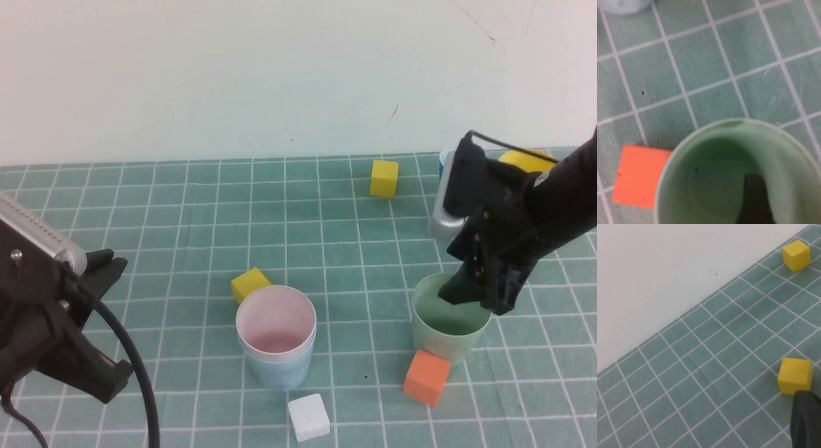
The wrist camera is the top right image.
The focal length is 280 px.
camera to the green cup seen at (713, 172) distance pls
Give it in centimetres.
21.5 cm
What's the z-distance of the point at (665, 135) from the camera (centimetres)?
22.4 cm
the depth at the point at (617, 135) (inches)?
8.7 in
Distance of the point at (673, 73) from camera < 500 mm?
yes
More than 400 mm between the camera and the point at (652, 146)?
no
